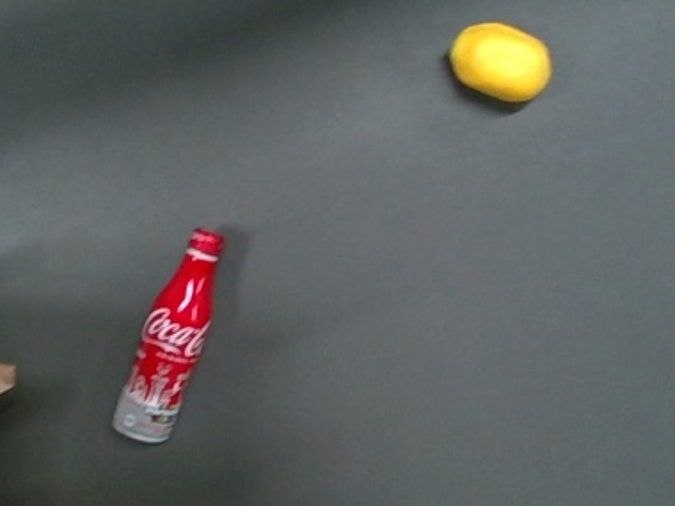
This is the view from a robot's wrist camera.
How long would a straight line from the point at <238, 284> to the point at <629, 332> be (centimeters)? 35.4 centimeters.
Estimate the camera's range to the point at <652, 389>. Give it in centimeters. 62.3 centimeters.
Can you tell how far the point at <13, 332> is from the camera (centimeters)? 61.9 centimeters.
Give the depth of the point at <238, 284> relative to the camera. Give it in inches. 24.2 inches.
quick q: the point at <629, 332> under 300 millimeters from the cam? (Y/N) N.
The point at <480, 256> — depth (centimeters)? 61.4 centimeters.
